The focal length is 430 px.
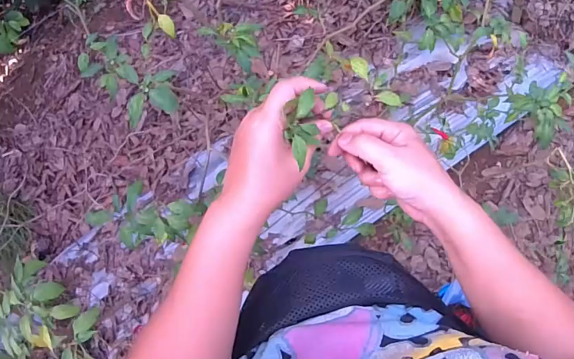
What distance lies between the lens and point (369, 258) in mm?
443

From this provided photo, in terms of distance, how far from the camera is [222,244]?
364 mm

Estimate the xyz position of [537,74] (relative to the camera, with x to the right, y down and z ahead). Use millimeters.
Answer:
(864, -377, 1278)

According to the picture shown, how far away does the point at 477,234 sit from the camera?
347 mm

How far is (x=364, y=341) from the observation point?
13.01 inches

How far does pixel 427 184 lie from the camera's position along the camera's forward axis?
364 millimetres

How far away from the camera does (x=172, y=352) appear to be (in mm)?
345

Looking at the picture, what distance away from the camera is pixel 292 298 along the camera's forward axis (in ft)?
1.386

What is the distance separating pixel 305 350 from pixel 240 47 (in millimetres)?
332

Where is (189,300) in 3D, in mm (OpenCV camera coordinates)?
(-87, 104, 358)

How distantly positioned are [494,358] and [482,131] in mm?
1180

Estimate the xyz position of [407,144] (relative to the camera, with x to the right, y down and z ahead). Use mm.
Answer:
(110, -33, 382)

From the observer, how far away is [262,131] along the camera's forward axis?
1.185 feet

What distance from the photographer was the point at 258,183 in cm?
36.4
